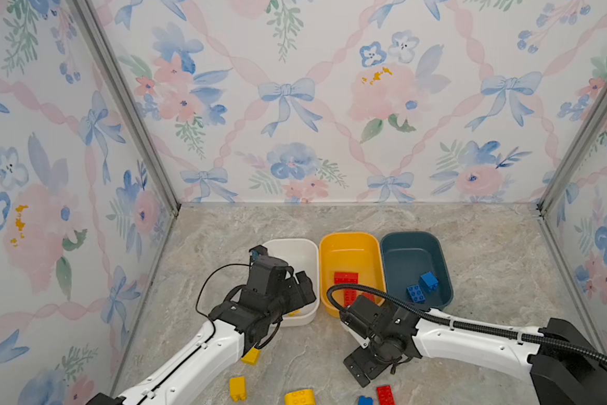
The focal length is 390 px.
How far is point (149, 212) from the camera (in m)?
1.134
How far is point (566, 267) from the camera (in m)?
1.143
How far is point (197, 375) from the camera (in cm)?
49.5
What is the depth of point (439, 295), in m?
1.023
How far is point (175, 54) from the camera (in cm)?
90.4
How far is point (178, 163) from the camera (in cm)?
114.9
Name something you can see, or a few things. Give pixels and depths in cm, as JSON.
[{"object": "large yellow lego brick", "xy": [299, 401], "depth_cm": 82.1}, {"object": "yellow lego brick", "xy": [237, 386], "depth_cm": 85.6}, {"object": "blue lego brick", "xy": [429, 282], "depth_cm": 101.9}]
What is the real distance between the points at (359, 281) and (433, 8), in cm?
65.9
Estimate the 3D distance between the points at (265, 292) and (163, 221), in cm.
73.6
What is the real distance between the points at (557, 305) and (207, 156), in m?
1.044
